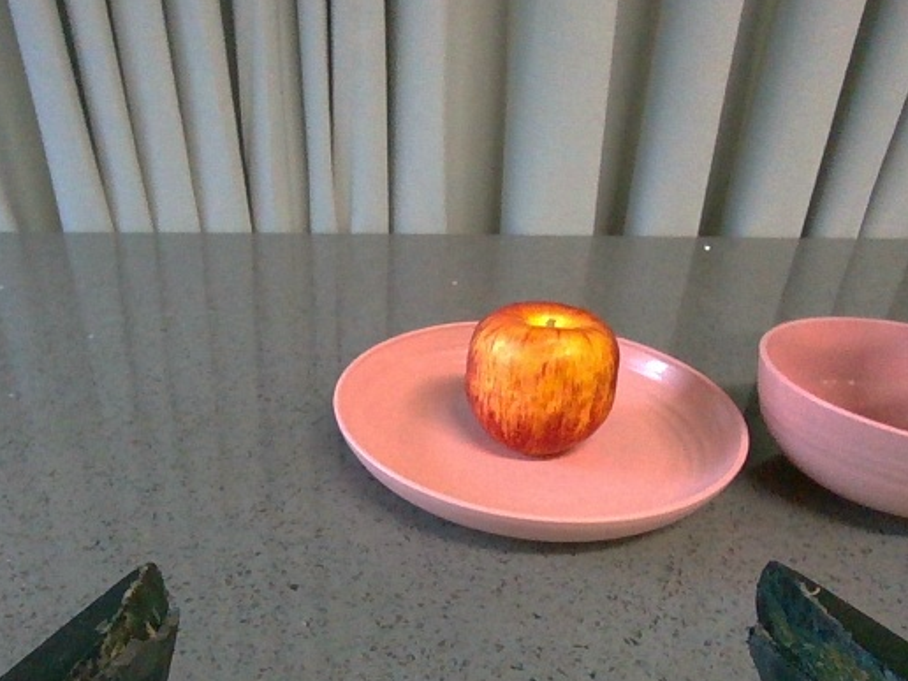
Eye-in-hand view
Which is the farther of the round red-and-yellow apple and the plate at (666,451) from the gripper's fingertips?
The plate

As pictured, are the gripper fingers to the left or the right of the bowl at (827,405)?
Left

